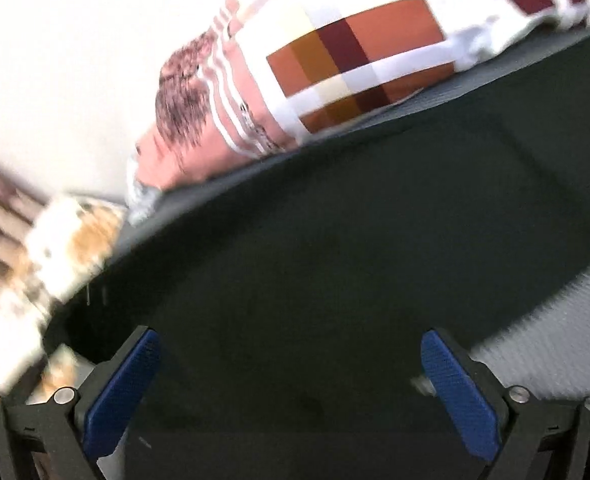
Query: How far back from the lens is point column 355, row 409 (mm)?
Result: approx. 183 mm
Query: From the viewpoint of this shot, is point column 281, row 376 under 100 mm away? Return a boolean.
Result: false
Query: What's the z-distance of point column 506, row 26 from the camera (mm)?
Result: approx. 211 mm
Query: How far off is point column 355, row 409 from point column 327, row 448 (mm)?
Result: approx. 34 mm
